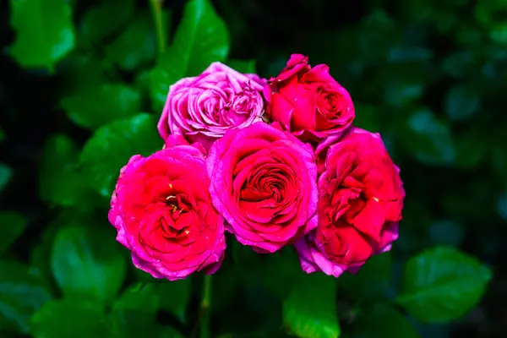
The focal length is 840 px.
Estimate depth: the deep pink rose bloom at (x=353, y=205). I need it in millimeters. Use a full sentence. From the viewpoint of this photo, the deep pink rose bloom at (x=353, y=205) is 466 millimeters away.
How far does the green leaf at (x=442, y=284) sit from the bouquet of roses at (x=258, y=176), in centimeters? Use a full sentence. From the bouquet of roses at (x=258, y=176) to the green leaf at (x=442, y=284) it is 23.0 centimeters.
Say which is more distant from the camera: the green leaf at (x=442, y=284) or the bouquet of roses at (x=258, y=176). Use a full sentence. Measured from the camera, the farther of the green leaf at (x=442, y=284) and the bouquet of roses at (x=258, y=176) is the green leaf.
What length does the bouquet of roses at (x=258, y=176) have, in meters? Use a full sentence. At its longest, the bouquet of roses at (x=258, y=176) measures roughly 0.153 meters.
